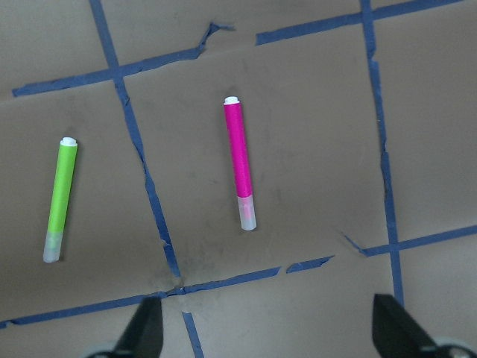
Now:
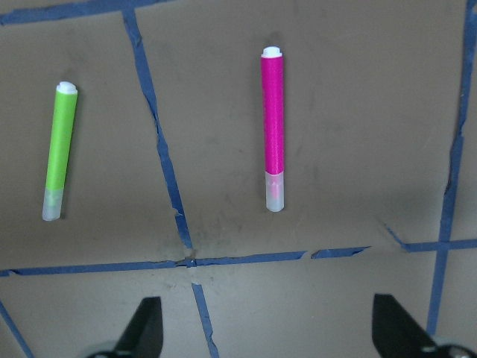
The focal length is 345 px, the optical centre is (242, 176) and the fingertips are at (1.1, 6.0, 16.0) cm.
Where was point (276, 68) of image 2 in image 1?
[236, 112]
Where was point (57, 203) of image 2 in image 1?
[57, 246]
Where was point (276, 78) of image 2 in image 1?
[237, 119]
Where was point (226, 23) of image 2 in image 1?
[195, 82]
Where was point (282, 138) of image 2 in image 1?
[248, 166]
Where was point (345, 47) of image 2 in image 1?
[286, 93]
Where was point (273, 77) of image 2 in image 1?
[234, 119]
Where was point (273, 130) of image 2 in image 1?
[239, 160]
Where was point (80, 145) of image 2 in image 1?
[78, 190]
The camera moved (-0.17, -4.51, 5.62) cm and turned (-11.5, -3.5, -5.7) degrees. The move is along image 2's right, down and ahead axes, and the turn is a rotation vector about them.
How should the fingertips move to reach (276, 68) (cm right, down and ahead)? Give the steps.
Same point in image 1: (236, 112)
Lens distortion: small
Corrected for the turn = (236, 112) rotated by (11.5, 3.5, 5.7) degrees = (268, 37)
Disparity in y = 37 - 68 = -31 px
Pixels from centre = 37 - 176 = -139 px
Depth = (focal length * move down - pixels from centre * move ahead) / disparity = (345 * (-4.51) - (-139) * 5.62) / (-31) = (-1555.95 - (-781.18)) / (-31) = -774.77 / (-31) = 25.0 cm
Right of the camera = (x - centre x) * depth / focal length = (276 - 242) * 25.0 / 345 = 2.5 cm
Down from the camera = (y - centre y) * depth / focal length = (68 - 176) * 25.0 / 345 = -7.8 cm
Offset = (right, down, depth) - fingertips = (2.5, -7.8, 25.0) - (1.1, 6.0, 16.0) = (1.4, -13.8, 9.0) cm
Between the fingers? no
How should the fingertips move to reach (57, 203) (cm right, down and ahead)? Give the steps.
Same point in image 1: (57, 246)
Lens distortion: small
Corrected for the turn = (57, 246) rotated by (11.5, 3.5, 5.7) degrees = (83, 158)
Disparity in y = 158 - 203 = -45 px
Pixels from centre = 158 - 176 = -18 px
Depth = (focal length * move down - pixels from centre * move ahead) / disparity = (345 * (-4.51) - (-18) * 5.62) / (-45) = (-1555.95 - (-101.16)) / (-45) = -1454.79 / (-45) = 32.3 cm
Right of the camera = (x - centre x) * depth / focal length = (57 - 242) * 32.3 / 345 = -17.3 cm
Down from the camera = (y - centre y) * depth / focal length = (203 - 176) * 32.3 / 345 = 2.5 cm
Offset = (right, down, depth) - fingertips = (-17.3, 2.5, 32.3) - (1.1, 6.0, 16.0) = (-18.4, -3.5, 16.3) cm
Between the fingers? no
